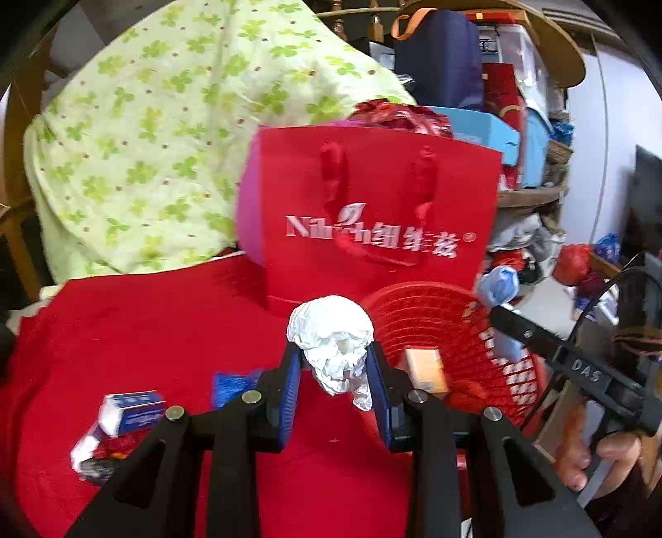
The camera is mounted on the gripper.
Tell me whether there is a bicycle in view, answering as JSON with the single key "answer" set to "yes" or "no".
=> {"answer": "no"}
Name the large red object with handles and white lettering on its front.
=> It is a shopping bag.
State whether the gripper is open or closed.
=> The gripper is closed around a crumpled white item.
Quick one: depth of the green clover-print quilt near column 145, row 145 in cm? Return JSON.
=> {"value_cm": 63.5}
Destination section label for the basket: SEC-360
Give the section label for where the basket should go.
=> The basket should go to section SEC-360.
